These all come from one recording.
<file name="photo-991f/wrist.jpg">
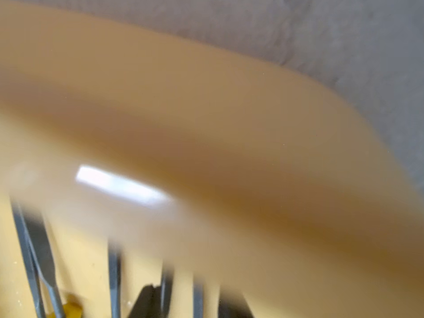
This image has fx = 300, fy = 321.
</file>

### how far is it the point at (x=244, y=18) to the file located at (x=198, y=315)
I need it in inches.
4.0

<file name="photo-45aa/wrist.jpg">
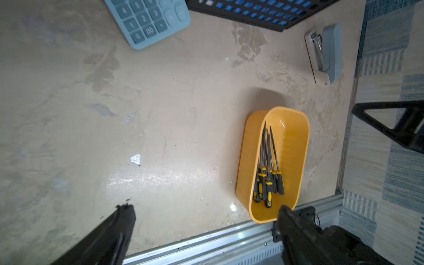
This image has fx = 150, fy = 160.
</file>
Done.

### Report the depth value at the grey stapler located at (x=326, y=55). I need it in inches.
15.6

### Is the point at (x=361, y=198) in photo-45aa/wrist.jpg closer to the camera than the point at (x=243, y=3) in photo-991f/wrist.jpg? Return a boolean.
false

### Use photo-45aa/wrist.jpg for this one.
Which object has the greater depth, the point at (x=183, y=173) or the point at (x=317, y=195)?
point at (x=317, y=195)

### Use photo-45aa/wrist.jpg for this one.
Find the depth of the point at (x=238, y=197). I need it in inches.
14.1

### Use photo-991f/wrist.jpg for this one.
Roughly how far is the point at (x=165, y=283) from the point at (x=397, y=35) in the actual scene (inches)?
4.0

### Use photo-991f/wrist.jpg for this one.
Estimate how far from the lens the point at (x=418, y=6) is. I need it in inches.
2.5

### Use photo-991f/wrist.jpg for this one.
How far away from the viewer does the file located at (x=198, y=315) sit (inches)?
4.8

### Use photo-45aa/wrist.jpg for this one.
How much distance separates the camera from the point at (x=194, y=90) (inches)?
11.7

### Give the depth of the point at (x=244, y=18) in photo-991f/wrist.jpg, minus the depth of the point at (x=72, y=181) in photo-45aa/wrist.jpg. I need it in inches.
-6.3

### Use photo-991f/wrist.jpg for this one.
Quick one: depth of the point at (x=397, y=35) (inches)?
2.6

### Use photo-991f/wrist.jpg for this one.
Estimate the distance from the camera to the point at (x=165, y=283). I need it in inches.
4.6

